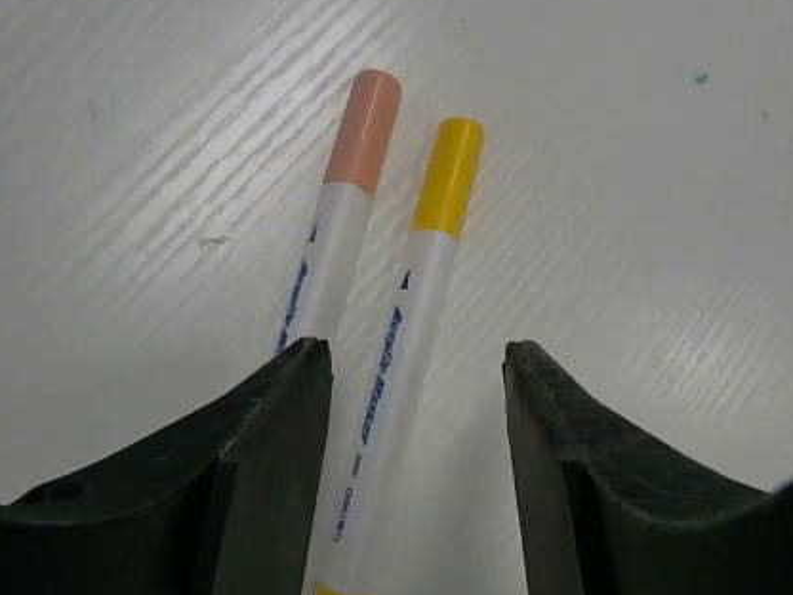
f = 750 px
1. How far would my fingertips travel in a straight line to get to the yellow-capped pen at (406, 328)? Answer in a sentence.
The distance separating the yellow-capped pen at (406, 328) from the fingertips is 2.8 cm.
2. How far away from the fingertips is the orange-capped pen at (342, 205)? Answer in a sentence.
The gap between the jaw tips and the orange-capped pen at (342, 205) is about 4.7 cm.
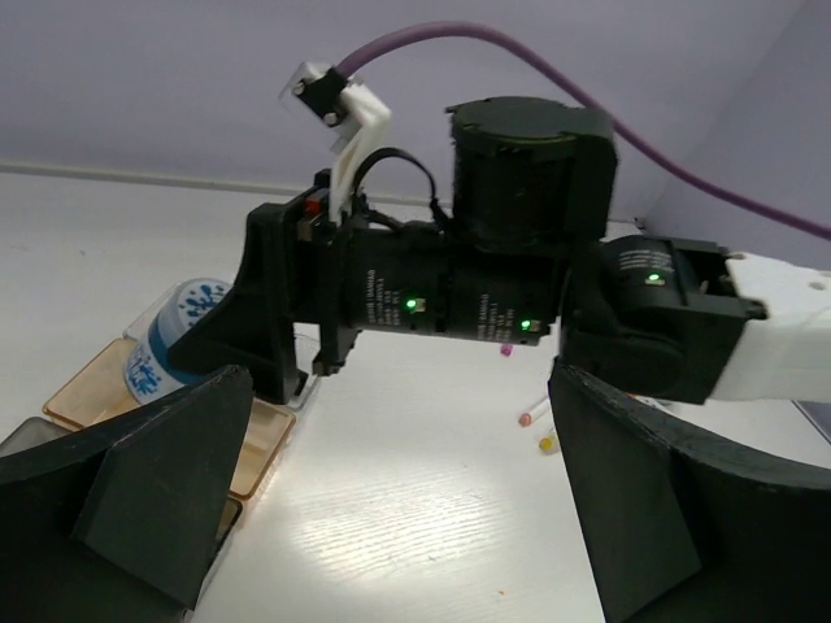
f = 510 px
3. How far would my fingertips travel in a straight line to get to the disc at (166, 343)? Answer in a sentence.
The distance separating the disc at (166, 343) from the fingertips is 19.6 cm.
